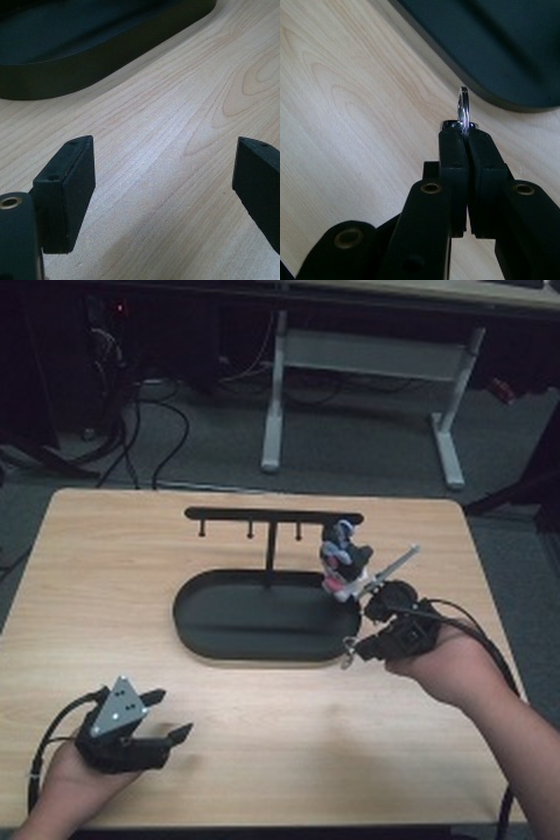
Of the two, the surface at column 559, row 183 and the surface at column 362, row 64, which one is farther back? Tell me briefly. Farther: the surface at column 362, row 64
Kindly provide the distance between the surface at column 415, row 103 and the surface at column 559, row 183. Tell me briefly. Around 14.3 centimeters, point to point.
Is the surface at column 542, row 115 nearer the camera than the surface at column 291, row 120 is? Yep.
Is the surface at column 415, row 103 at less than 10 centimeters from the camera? Nope.
